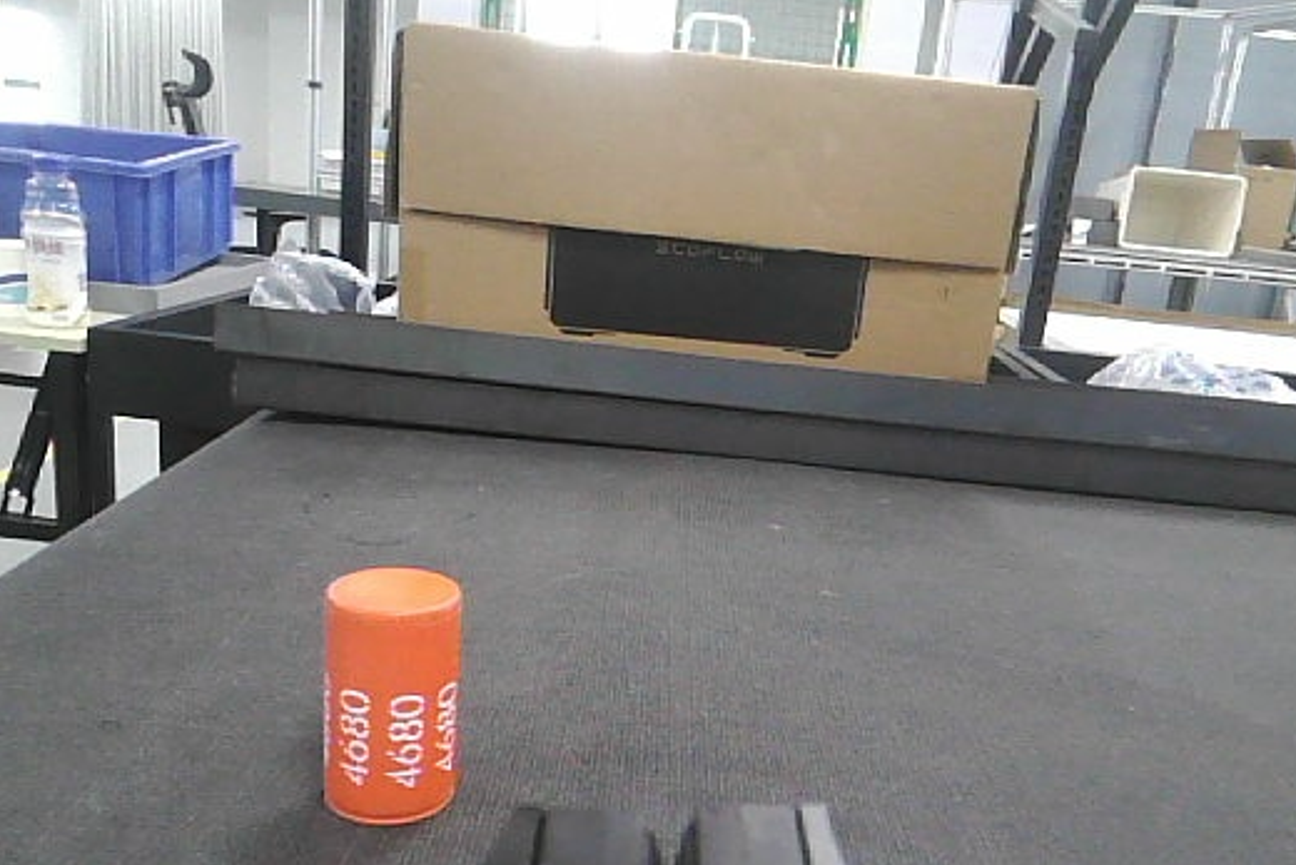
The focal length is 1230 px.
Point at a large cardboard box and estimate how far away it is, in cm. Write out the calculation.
Pixel: (714, 203)
Edges: (400, 172), (1014, 236)
Span in pixels = √((1014 − 400)² + (236 − 172)²) = 617 px
Physical span ≈ 46.5 cm
Depth = focal length × physical span ÷ span in pixels = 1230 × 46.5 ÷ 617 = 92.7 cm
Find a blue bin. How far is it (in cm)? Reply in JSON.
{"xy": [148, 218], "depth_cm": 154.5}
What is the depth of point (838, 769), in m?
0.497
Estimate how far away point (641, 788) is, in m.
0.465
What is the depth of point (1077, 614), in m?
0.700
